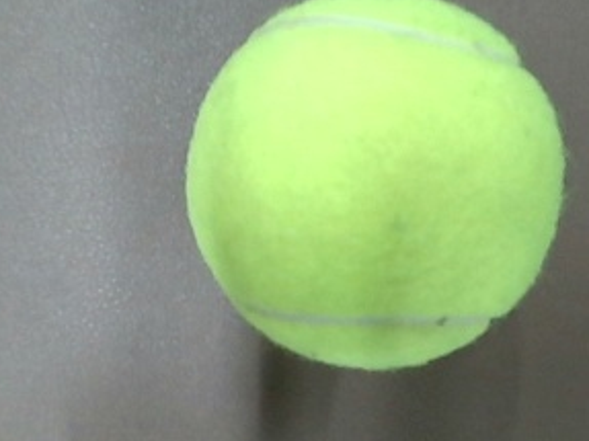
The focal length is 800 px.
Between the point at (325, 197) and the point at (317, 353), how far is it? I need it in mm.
About 29 millimetres, straight-line.
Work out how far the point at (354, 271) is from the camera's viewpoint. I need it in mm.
Somewhere near 123 millimetres.
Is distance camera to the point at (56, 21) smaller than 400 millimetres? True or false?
true
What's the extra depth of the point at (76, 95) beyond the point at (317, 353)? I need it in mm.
About 38 millimetres further away.
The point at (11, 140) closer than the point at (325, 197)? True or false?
false
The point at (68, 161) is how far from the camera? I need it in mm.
That's 172 millimetres.
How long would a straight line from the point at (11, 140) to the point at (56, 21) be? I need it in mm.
Straight line: 27 millimetres.
